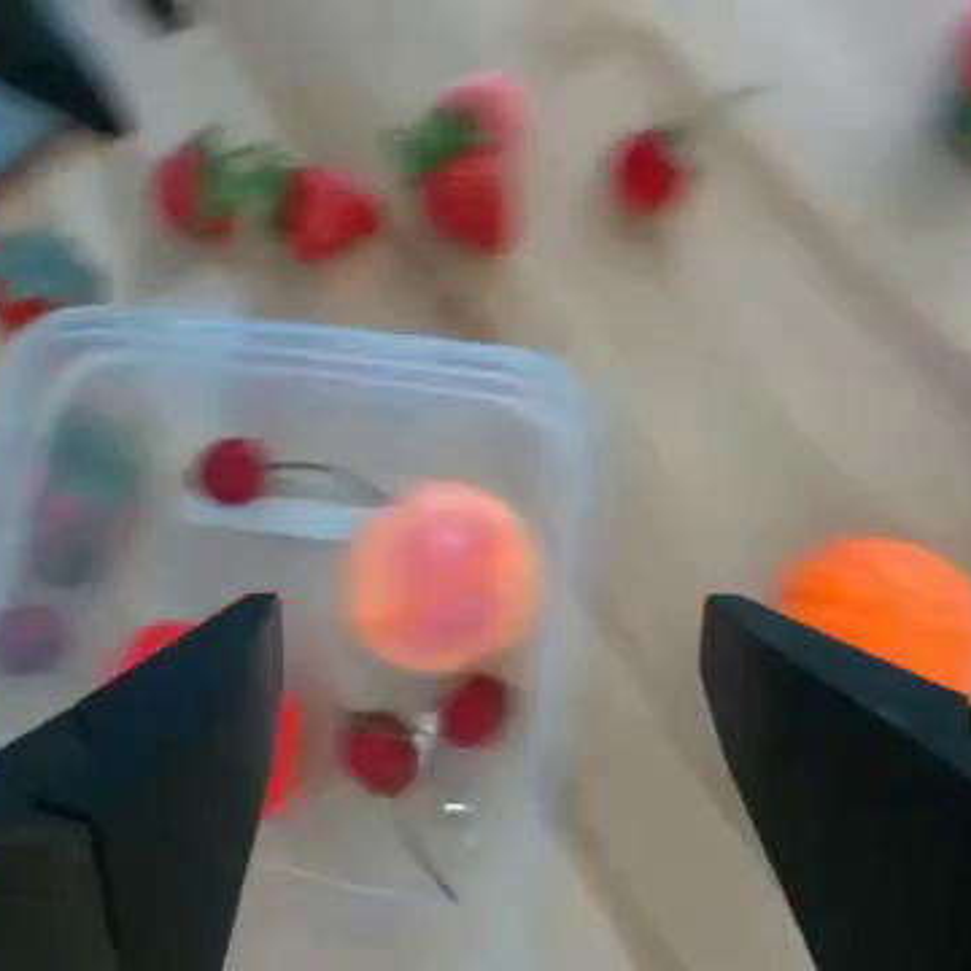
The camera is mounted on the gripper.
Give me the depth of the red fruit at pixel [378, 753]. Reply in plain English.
Looks like 24.6 centimetres.
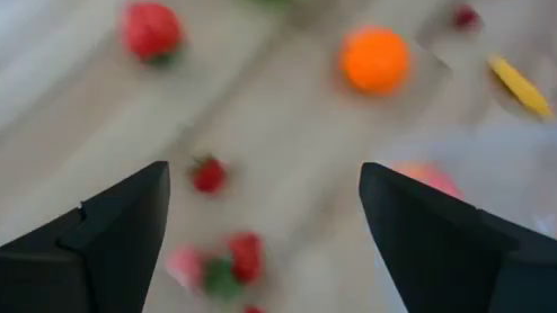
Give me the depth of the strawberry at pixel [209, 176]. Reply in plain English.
Looks like 25.3 centimetres.
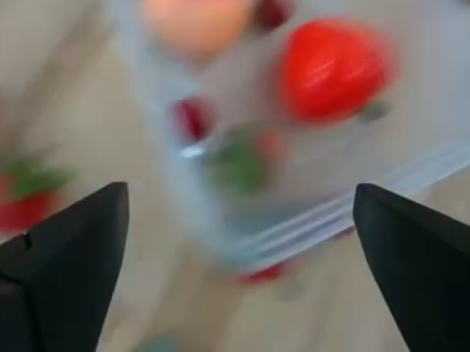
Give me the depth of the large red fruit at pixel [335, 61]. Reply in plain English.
Looks like 21.1 centimetres.
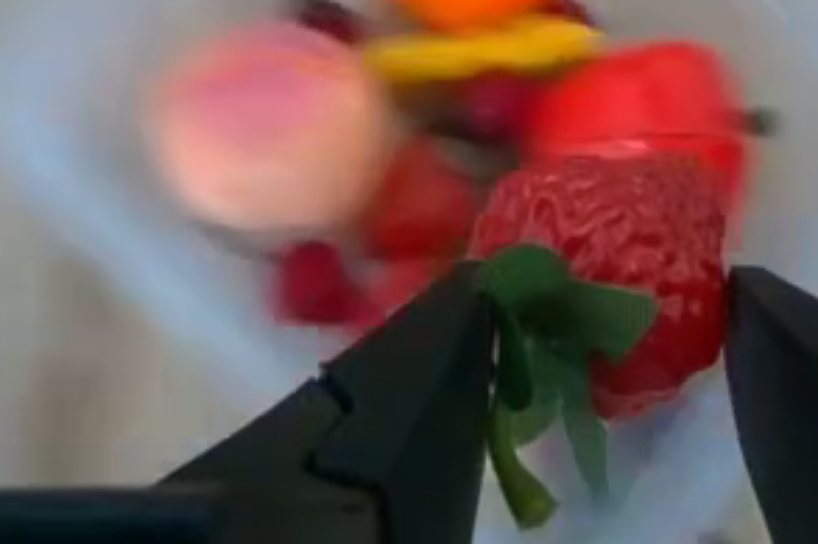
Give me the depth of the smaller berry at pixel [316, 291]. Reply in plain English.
Looks like 22.5 centimetres.
